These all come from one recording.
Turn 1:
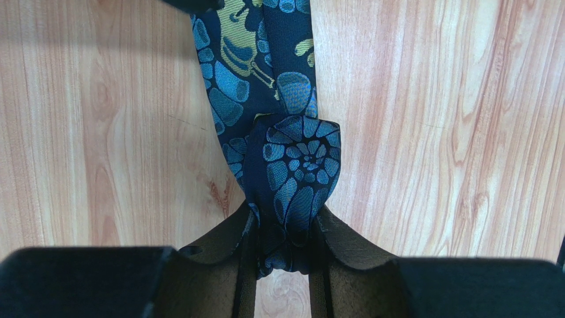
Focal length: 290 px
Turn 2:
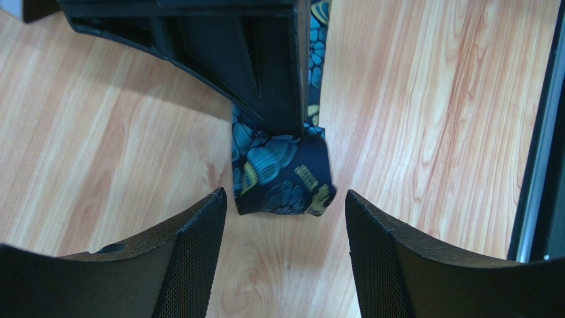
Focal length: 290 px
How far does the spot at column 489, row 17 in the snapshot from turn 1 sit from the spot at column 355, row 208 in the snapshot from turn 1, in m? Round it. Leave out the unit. 0.12
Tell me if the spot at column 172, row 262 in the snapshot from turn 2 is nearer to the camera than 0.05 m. No.
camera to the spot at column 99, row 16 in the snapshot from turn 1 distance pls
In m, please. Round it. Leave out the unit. 0.13
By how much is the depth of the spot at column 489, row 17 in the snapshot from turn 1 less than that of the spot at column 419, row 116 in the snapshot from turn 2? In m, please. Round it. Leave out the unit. 0.05
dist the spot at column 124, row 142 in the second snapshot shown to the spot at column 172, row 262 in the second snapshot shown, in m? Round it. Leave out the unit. 0.12
